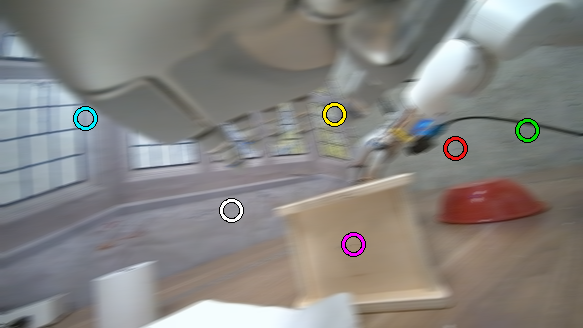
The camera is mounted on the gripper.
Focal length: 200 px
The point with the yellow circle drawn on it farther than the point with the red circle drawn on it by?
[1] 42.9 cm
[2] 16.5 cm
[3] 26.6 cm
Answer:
[3] 26.6 cm
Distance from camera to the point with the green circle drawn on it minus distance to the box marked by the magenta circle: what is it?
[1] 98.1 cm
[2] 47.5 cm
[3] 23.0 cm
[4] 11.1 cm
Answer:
[2] 47.5 cm
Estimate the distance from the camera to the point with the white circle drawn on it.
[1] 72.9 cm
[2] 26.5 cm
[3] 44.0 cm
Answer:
[1] 72.9 cm
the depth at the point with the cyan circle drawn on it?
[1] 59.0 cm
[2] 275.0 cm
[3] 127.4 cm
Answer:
[1] 59.0 cm
